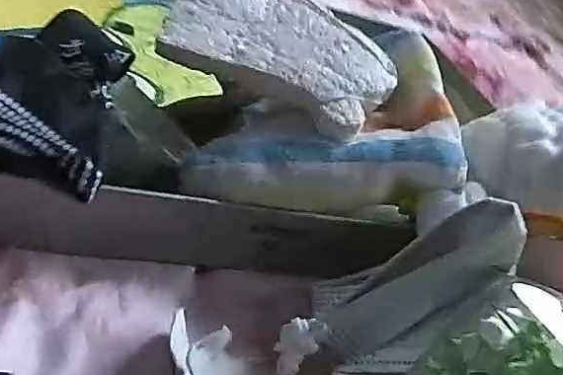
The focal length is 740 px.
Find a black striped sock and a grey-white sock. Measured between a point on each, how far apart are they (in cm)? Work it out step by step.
Black striped sock: pixel (37, 108), depth ≈ 25.8 cm
Grey-white sock: pixel (422, 295), depth ≈ 25.2 cm
Gap in the image plane ≈ 15.2 cm
Depth gap = 25.8 - 25.2 = 0.6 cm
Distance = √(gap in the image plane² + depth gap²) = √(15.2² + 0.6²) = 15.2 cm
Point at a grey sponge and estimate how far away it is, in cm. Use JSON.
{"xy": [274, 43], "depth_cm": 30.4}
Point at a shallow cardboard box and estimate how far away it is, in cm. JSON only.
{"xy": [135, 221], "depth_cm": 27.1}
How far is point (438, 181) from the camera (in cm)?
28.6
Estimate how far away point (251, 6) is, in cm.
31.7
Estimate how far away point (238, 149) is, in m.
0.28
